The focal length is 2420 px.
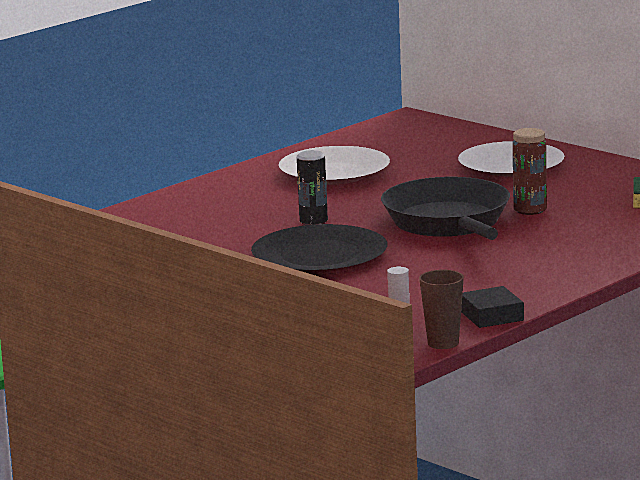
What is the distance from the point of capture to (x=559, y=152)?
480.1cm

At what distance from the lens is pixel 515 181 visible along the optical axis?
4.497 metres

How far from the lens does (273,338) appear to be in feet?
13.074

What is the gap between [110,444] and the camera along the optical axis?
4388mm

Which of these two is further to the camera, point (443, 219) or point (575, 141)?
point (575, 141)

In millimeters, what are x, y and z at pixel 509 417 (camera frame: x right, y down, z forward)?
(412, 385, 5252)

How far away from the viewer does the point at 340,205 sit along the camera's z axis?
4607 mm

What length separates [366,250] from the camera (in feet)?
14.218

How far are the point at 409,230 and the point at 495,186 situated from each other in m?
0.215

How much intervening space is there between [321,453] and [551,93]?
1236 millimetres

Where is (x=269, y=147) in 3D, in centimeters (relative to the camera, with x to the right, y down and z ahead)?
(-16.3, -29.9, 781.0)

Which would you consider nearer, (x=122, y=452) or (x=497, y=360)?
(x=122, y=452)

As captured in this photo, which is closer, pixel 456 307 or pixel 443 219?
pixel 456 307

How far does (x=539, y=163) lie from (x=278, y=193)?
0.536 metres

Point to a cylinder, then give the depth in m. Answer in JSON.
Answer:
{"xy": [398, 284], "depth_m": 4.034}

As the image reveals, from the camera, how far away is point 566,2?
482.6 cm

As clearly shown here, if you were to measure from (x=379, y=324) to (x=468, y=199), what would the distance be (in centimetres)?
83.4

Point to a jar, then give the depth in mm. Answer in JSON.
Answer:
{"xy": [529, 171], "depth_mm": 4473}

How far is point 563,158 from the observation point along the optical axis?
4760 millimetres
